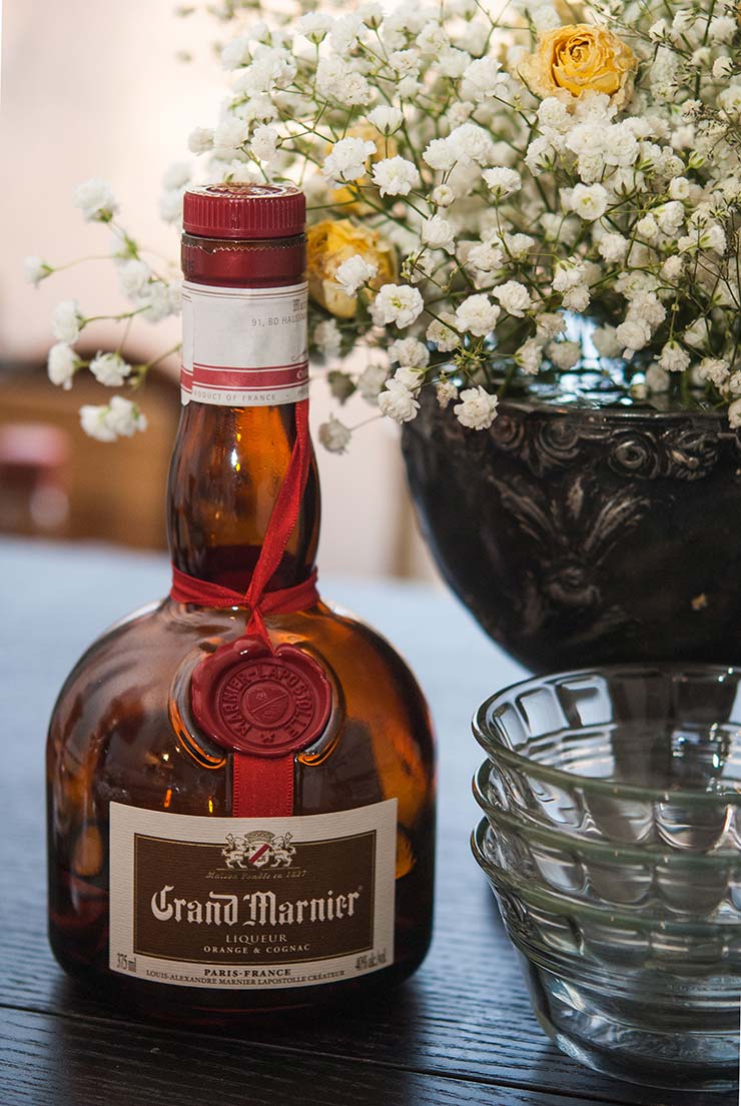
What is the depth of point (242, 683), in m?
0.69
